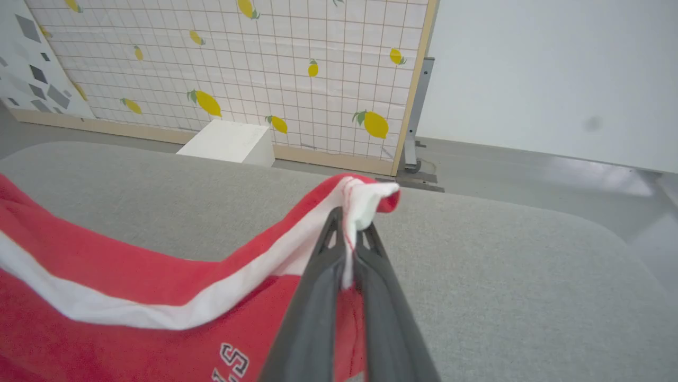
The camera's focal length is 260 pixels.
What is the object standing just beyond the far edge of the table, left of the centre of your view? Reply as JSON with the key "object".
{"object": "white box"}
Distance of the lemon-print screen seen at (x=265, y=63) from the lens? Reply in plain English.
Looks like 767 mm.
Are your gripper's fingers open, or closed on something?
closed on something
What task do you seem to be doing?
lifting or folding a red and white garment
